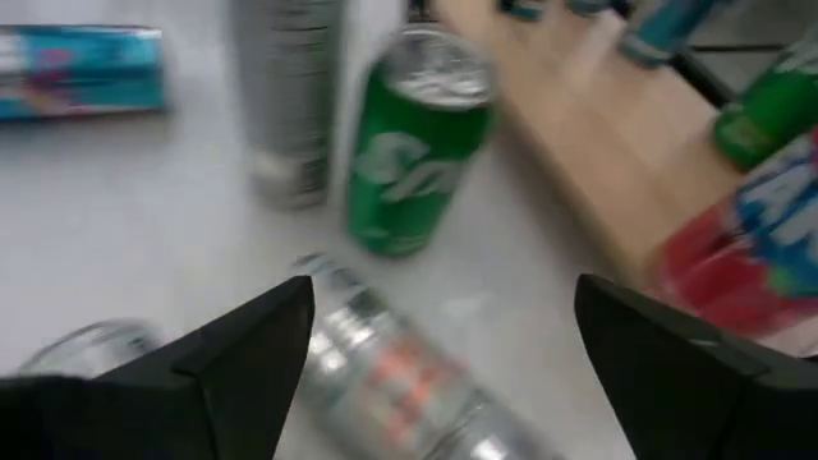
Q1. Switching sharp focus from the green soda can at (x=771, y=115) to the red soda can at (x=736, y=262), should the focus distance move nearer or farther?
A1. Nearer.

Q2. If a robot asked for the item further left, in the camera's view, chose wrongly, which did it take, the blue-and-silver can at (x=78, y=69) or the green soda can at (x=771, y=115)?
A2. The green soda can.

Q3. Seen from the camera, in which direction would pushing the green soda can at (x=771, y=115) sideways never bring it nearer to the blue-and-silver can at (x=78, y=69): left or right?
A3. Right.

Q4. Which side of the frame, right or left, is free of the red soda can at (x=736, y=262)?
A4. Left.

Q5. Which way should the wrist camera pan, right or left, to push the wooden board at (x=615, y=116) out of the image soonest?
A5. Left.

